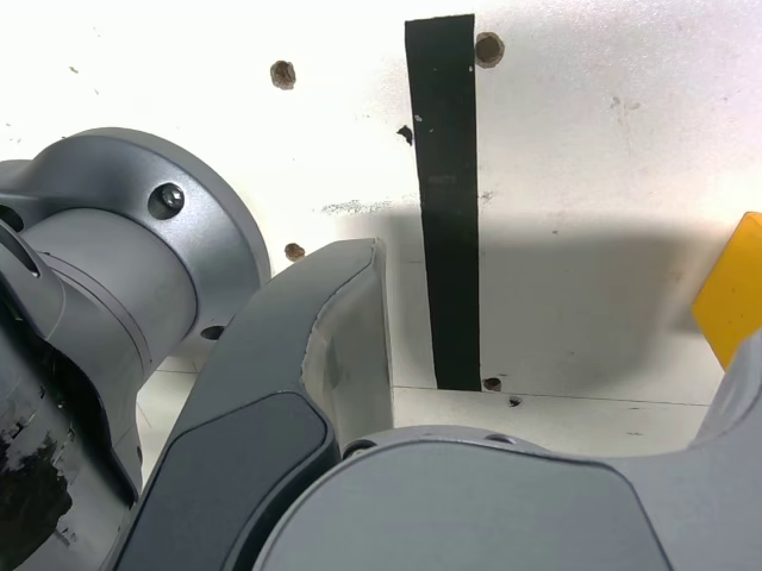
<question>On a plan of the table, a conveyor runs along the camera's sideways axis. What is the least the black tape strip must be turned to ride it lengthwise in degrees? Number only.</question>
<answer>83</answer>
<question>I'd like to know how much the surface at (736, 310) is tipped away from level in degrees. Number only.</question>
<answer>89</answer>
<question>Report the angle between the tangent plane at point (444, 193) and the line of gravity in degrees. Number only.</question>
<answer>90</answer>
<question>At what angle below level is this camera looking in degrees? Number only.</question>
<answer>54</answer>
